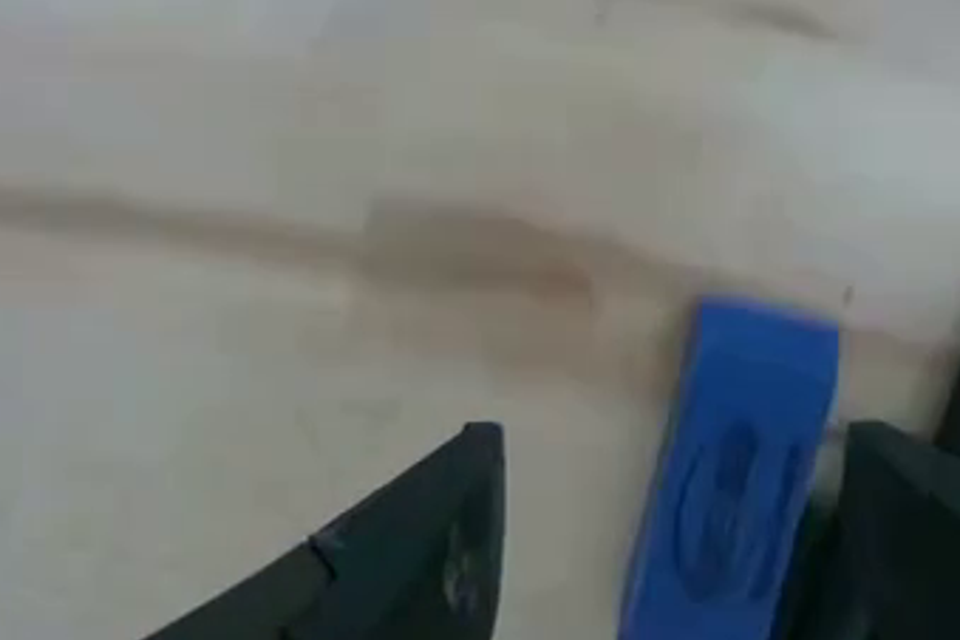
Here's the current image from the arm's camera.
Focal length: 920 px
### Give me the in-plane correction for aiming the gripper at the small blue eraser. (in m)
right 0.007 m, down 0.011 m

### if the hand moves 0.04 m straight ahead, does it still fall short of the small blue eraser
no

